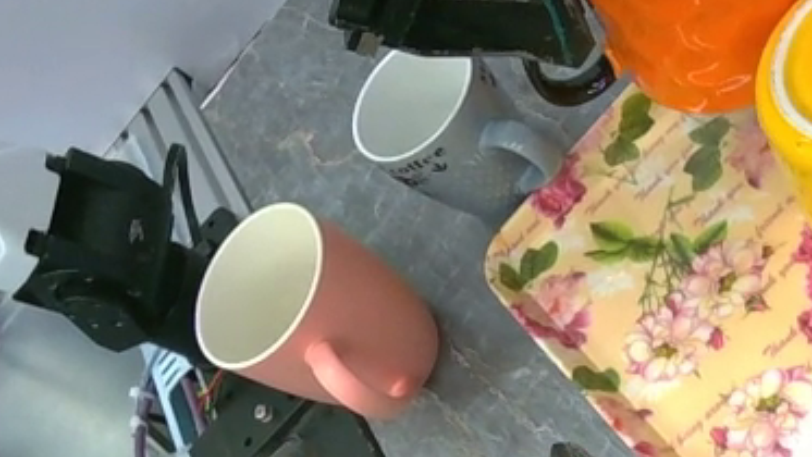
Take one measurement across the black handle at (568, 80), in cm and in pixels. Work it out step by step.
Real size: about 3.3 cm
Edges: (531, 83), (615, 78)
Apparent size = sqrt((615 - 531)^2 + (83 - 78)^2) = 84 px
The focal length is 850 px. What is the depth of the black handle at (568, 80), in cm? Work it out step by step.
Depth = focal length * real size / apparent size = 850 * 3.3 / 84 = 33.4 cm
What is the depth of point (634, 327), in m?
0.38
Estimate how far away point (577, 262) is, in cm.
40.6
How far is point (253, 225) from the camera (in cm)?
40.9
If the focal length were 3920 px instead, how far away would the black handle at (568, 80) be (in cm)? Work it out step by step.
Depth = focal length * real size / apparent size = 3920 * 3.3 / 84 = 154.0 cm
